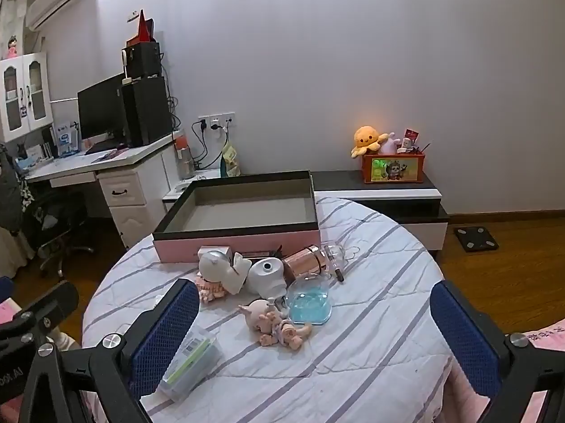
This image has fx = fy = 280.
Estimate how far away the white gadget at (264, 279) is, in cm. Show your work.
True span: about 4.9 cm
Endpoints: (247, 281), (284, 277)
Span in pixels = sqrt((284 - 247)^2 + (281 - 277)^2) = 37 px
Distance = focal length * true span / span in pixels = 280 * 4.9 / 37 = 37.1 cm
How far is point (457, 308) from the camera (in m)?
0.083
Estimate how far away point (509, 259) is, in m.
1.345
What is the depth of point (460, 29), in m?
1.203
